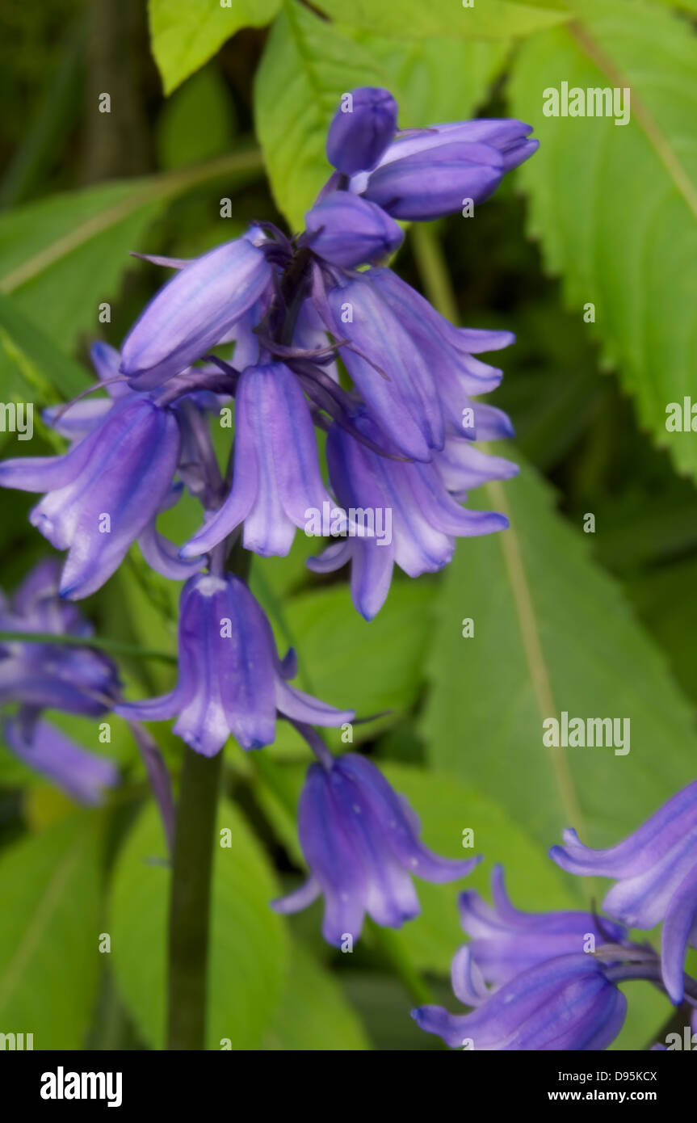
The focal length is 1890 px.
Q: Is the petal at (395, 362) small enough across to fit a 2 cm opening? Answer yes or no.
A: yes
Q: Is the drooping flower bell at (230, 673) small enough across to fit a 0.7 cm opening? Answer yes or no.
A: no
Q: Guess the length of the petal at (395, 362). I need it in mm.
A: Roughly 18 mm at its longest.
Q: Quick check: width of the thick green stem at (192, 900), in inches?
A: About 0.2 in, judging by the image.
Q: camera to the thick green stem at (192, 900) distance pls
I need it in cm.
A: Around 20.9 cm.
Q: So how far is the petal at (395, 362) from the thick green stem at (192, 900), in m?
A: 0.068 m or so.
